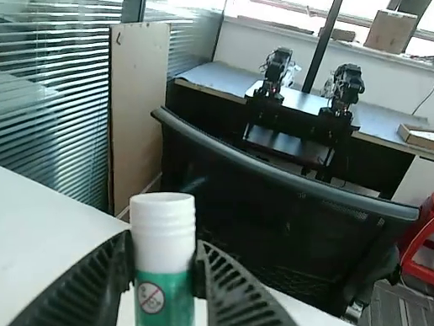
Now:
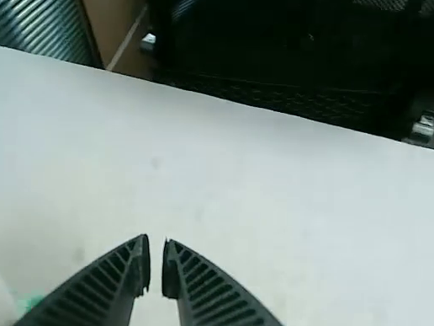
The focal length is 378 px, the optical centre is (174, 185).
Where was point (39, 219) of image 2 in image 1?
hidden
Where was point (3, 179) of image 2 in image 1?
[48, 285]
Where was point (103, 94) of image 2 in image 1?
hidden
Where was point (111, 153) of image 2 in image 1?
hidden
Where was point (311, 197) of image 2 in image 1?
out of view
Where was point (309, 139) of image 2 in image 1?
hidden
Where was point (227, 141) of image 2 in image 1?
hidden
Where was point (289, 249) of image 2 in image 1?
out of view
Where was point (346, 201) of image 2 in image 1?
out of view
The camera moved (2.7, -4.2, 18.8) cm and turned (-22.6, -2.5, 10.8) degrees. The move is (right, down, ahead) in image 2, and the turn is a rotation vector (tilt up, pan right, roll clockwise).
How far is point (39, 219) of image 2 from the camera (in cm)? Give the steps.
In image 1: hidden, so can't triangulate
Estimated depth ≈ 36.1 cm
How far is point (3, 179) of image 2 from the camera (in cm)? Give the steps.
In image 1: (48, 285)
Lens distortion: small
With the camera's turn undone = (48, 285) rotated by (22.6, 2.5, -10.8) degrees = (76, 153)
Shift in x = 76 - 3 = 73 px
Pixels from centre = 76 - 174 = -98 px
Depth = (focal length * move right - pixels from centre * move ahead) / shift = (378 * 2.7 - (-98) * 18.8) / 73 = (1020.6 - (-1842.4)) / 73 = 2863 / 73 = 39.2 cm
